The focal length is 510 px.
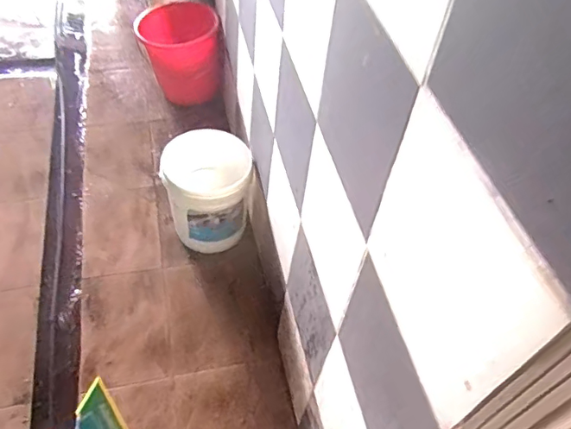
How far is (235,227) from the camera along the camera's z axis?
6.134 feet

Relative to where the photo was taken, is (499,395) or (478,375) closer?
(499,395)

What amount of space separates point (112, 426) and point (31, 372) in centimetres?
113.5

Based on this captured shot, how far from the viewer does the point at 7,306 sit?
1.723 metres

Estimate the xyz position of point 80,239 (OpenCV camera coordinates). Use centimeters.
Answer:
(-80.5, 9.9, 199.9)

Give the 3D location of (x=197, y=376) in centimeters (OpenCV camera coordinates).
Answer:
(-28.2, 52.1, 161.6)

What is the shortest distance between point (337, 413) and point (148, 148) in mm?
1775

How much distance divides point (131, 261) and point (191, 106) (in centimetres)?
88.1

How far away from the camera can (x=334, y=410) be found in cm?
119.0

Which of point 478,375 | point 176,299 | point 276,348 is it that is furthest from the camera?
point 176,299

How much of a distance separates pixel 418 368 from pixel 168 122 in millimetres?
2220

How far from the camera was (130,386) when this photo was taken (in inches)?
63.14

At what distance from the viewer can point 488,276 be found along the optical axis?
2.095 ft

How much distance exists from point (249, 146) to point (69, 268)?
81.1cm

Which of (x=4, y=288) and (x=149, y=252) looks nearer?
(x=4, y=288)

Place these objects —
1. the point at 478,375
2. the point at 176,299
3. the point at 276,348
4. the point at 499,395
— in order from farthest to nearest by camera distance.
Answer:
the point at 176,299, the point at 276,348, the point at 478,375, the point at 499,395

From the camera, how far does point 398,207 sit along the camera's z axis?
0.686 m

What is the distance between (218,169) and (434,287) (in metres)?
1.456

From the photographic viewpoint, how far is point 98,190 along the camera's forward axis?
2.212 meters

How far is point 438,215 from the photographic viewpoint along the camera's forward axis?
66.1 centimetres

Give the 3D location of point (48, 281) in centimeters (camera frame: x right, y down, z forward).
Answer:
(-85.7, 24.5, 184.0)

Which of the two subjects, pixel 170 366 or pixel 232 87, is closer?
pixel 170 366

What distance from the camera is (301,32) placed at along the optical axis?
3.753 ft
